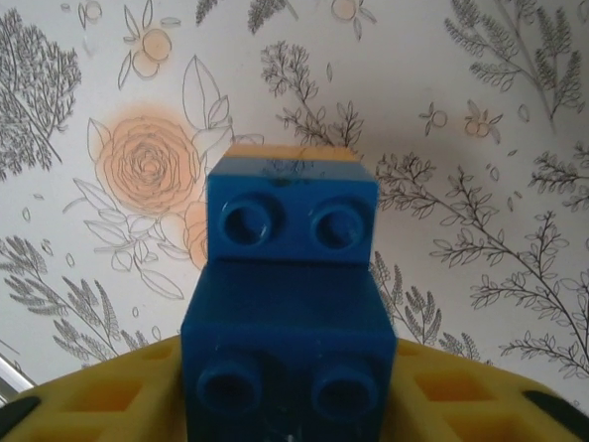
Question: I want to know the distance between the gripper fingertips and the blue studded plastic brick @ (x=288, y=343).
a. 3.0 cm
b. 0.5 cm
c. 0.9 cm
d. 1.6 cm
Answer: a

